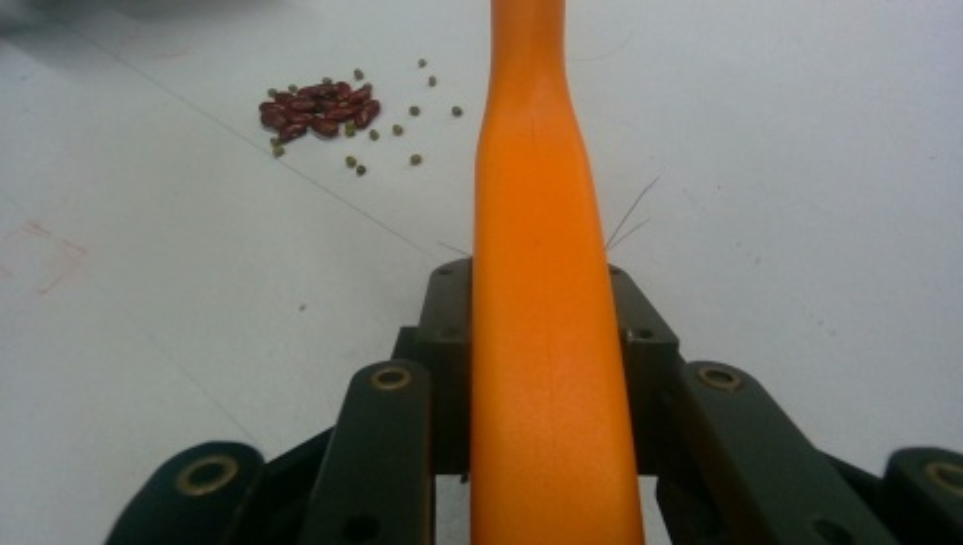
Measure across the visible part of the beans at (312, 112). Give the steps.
True span ≈ 5.8 cm
Edges: (261, 123), (374, 99)
Span in the image = sqrt((374 - 261)^2 + (123 - 99)^2) = 116 px
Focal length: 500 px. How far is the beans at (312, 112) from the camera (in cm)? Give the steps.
Distance = focal length * true span / span in the image = 500 * 5.8 / 116 = 25.0 cm
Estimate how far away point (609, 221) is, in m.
0.204
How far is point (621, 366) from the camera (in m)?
0.077
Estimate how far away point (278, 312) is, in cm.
19.3
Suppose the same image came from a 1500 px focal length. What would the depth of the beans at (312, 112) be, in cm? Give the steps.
Distance = focal length * true span / span in the image = 1500 * 5.8 / 116 = 75.0 cm
